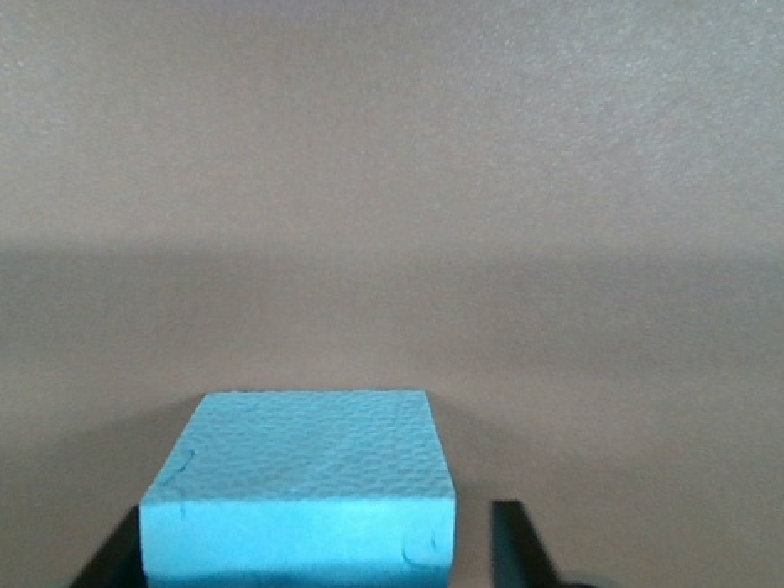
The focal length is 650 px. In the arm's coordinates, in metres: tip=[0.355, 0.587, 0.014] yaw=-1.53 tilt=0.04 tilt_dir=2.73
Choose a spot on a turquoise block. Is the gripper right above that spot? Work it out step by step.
Turquoise block: at (303, 523)
Going straight down, the gripper lands at: (330, 518)
Gap right in the picture ≈ -0.001 m
Gap up in the picture ≈ 0.024 m
Picture right, in the arm's axes = (cos(yaw), sin(yaw)) = (cos(-1.53), sin(-1.53)) = (0.041, -0.999)
Picture up, in the arm's axes = (-sin(yaw), cos(yaw)) = (0.999, 0.041)
Move = gap right × picture right + gap up × picture up = -0.001 × (0.041, -0.999) + 0.024 × (0.999, 0.041) = (0.024, 0.002) m
New position = tip + move = (0.355, 0.587) + (0.024, 0.002) = (0.379, 0.589) m
Distance to move = √(0.024² + 0.002²) = 0.024 m
Lined up (within 0.02 m)? 0.024 ≥ 0.02, so no
